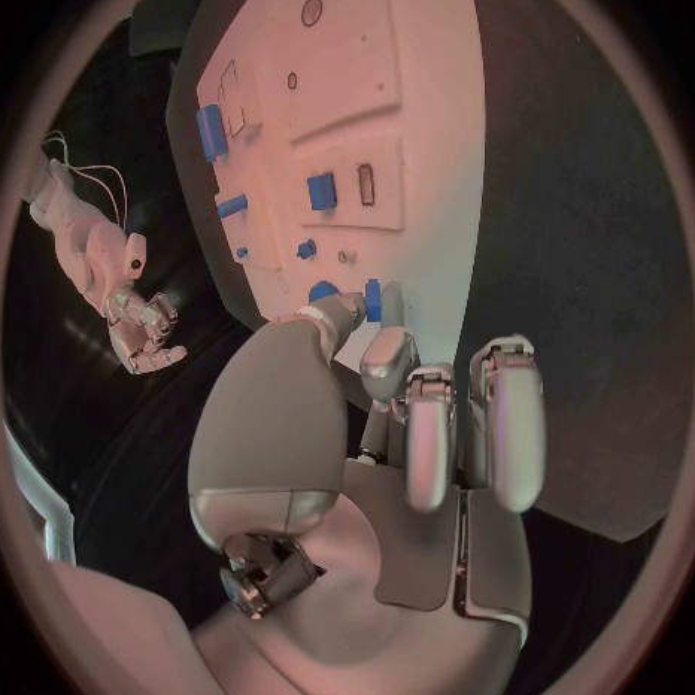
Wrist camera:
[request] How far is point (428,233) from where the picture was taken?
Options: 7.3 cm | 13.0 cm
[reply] 13.0 cm
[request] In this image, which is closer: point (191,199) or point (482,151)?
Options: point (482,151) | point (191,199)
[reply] point (482,151)
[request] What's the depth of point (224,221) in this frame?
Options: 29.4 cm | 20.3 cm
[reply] 29.4 cm
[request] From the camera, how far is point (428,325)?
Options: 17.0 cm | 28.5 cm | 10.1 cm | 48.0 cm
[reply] 17.0 cm
